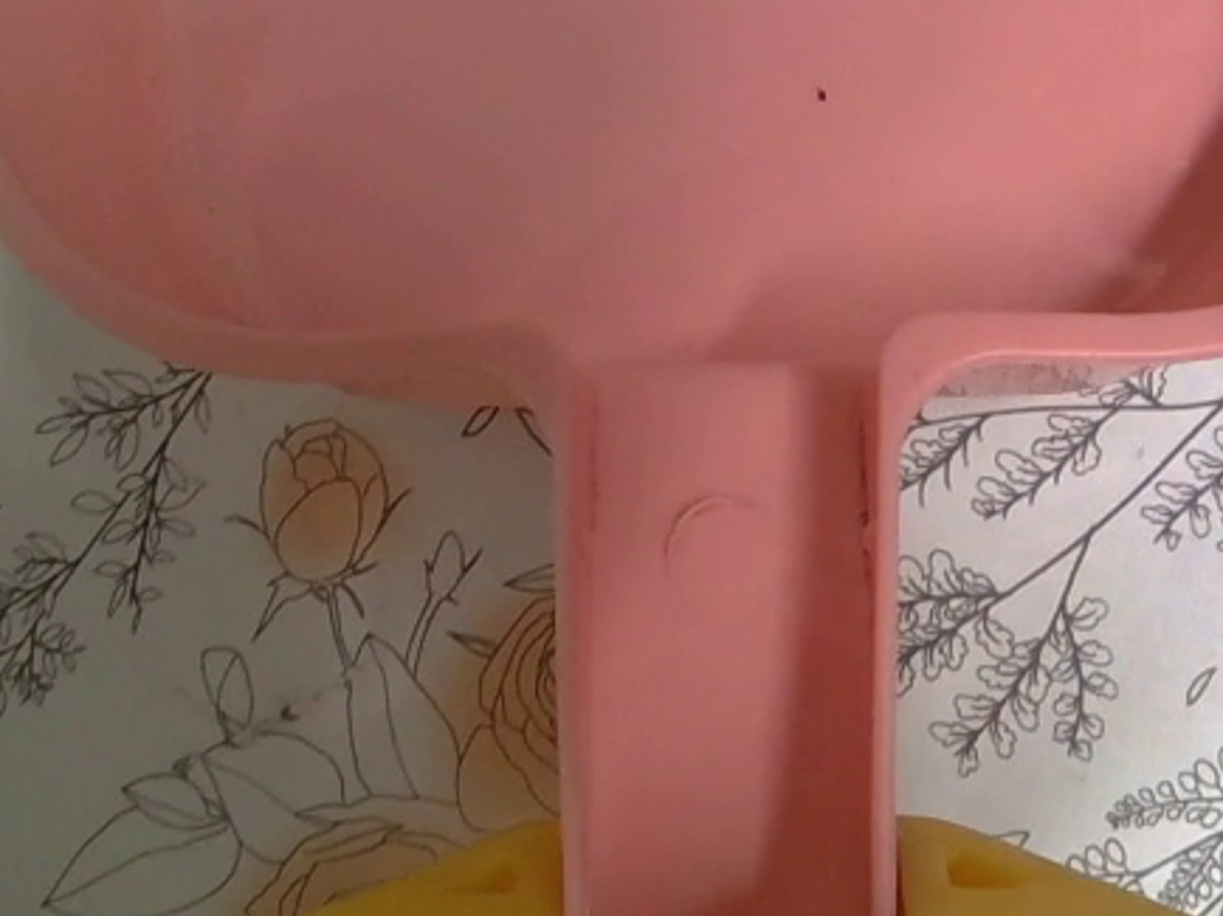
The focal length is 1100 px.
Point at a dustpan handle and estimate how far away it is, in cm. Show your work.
Pixel: (722, 725)
Opposite edges: (564, 762), (891, 756)
Size in pixels = sqrt((891 - 564)^2 + (762 - 756)^2) = 327 px
Physical size ≈ 2.3 cm
Depth = focal length * physical size / size in pixels = 1100 * 2.3 / 327 = 7.7 cm
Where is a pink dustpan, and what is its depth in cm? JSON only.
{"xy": [705, 122], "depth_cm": 11.9}
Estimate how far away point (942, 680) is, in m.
0.13
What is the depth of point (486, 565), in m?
0.13
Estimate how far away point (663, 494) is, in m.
0.08
